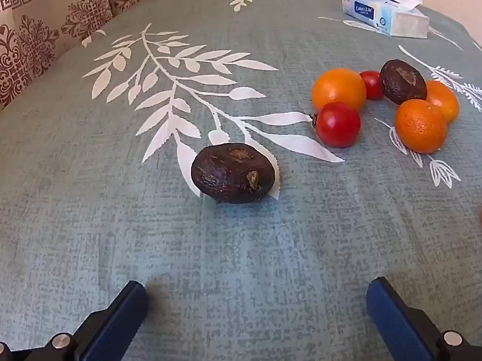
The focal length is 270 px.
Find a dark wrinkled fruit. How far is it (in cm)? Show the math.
Position in the image: (229, 172)
Endpoints: (191, 173), (274, 173)
Span in pixels = 274 − 191 = 83 px
Real span ≈ 4.0 cm
Depth = focal length × real span / span in pixels = 270 × 4.0 / 83 = 13.0 cm
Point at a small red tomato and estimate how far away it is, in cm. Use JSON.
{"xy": [336, 125], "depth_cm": 15.3}
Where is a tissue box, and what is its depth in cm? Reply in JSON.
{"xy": [370, 7], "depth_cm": 30.0}
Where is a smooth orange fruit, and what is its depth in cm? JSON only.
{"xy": [419, 125], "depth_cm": 14.7}
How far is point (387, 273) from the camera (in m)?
0.114
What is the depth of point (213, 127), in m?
0.180
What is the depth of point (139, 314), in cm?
9.8
